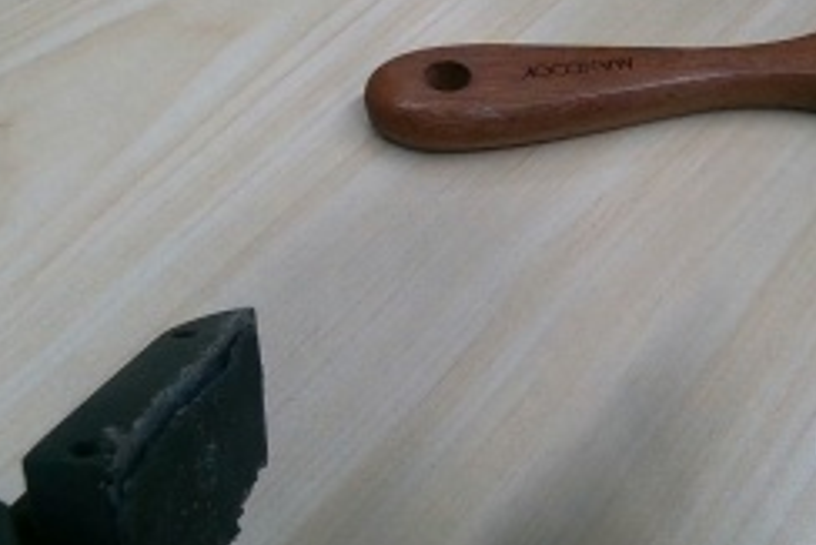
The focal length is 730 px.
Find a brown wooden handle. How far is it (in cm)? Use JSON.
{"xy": [459, 95], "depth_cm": 15.2}
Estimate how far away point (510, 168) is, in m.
0.161
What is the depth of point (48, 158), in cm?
15.2
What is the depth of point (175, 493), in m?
0.072
